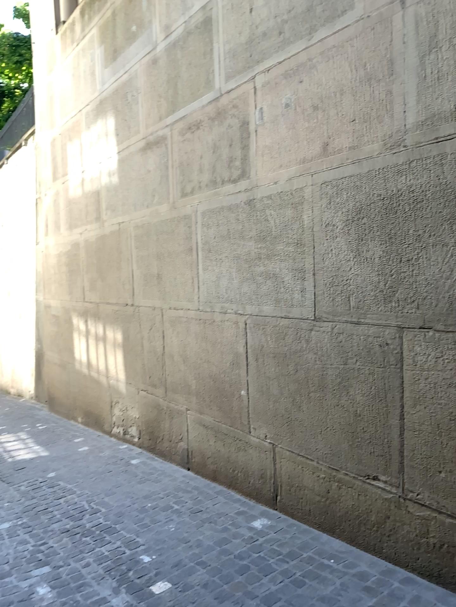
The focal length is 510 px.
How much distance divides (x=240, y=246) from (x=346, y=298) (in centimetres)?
107

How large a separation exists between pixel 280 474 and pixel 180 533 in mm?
773

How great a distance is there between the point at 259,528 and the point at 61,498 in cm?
187

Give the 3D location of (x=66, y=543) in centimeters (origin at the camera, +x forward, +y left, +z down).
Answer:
(342, 109, 163)

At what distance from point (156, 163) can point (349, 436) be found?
3088 millimetres

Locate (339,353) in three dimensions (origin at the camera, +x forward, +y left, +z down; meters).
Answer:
(2.99, -0.65, 0.31)

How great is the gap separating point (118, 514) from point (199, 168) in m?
2.77

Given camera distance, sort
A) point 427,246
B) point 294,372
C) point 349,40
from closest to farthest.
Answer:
point 427,246 → point 349,40 → point 294,372

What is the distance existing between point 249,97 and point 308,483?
2.65 m

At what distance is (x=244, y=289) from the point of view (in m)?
3.71

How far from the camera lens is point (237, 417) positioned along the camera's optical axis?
153 inches

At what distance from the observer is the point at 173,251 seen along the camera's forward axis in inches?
179

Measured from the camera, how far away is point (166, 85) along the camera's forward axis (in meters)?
4.55

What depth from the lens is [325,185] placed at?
2.99m

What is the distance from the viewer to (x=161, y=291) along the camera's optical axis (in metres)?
4.79

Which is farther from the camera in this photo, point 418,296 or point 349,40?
point 349,40

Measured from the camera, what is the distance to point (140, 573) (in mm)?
2941

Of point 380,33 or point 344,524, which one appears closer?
point 380,33

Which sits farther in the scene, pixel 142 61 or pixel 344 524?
pixel 142 61

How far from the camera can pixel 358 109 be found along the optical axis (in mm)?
2760

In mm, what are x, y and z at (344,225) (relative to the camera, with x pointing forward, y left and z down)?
(2893, -659, -437)

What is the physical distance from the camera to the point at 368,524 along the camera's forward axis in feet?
9.44

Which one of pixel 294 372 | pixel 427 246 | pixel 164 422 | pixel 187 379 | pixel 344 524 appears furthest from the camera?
pixel 164 422
